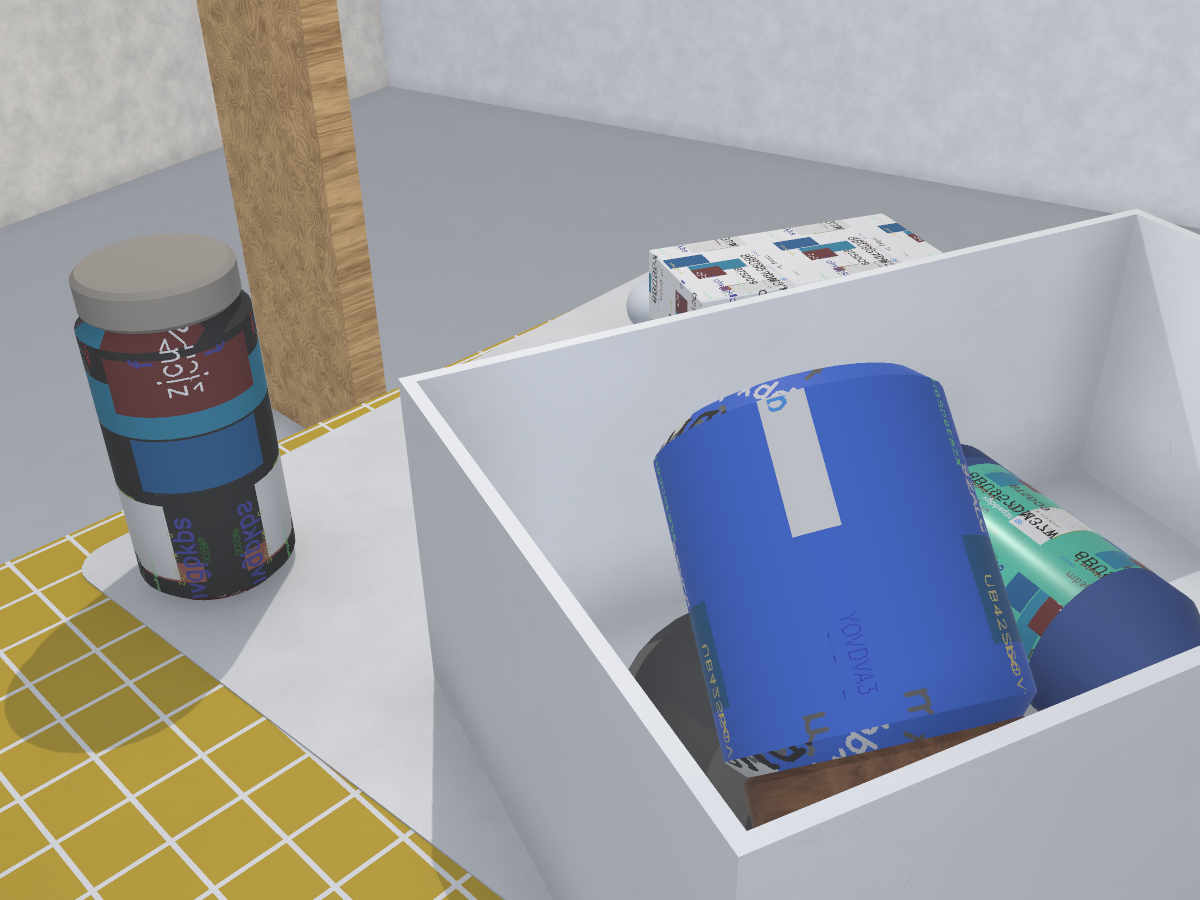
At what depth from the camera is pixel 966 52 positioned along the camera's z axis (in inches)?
121.64

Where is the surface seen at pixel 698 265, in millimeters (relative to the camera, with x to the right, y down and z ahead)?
(45, -84, 559)

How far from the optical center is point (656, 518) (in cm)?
44.0

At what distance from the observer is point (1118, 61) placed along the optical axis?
114.46 inches

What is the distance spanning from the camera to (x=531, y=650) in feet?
1.015

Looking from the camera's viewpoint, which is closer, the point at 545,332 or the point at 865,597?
the point at 865,597

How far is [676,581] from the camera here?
46.0 cm

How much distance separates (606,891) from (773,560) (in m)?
0.091

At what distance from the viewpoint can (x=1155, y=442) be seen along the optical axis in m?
0.493

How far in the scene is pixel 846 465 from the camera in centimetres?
30.7

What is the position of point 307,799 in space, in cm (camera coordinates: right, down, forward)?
(-9.3, 11.1, 38.9)

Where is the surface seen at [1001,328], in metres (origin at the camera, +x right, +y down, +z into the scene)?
(0.154, -0.047, 0.471)

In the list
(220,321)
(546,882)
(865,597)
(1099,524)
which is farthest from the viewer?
(1099,524)

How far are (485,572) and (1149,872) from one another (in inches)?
7.14

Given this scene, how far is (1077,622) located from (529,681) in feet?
0.565

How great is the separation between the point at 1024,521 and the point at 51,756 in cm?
33.2

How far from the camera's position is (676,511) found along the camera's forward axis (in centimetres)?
33.5

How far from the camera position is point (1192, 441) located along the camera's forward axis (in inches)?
18.74

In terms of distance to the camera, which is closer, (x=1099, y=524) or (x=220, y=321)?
(x=220, y=321)

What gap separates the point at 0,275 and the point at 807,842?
10.037 feet

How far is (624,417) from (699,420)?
3.44 inches

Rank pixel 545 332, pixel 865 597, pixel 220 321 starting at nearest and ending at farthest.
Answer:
pixel 865 597 < pixel 220 321 < pixel 545 332

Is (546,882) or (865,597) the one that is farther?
(546,882)
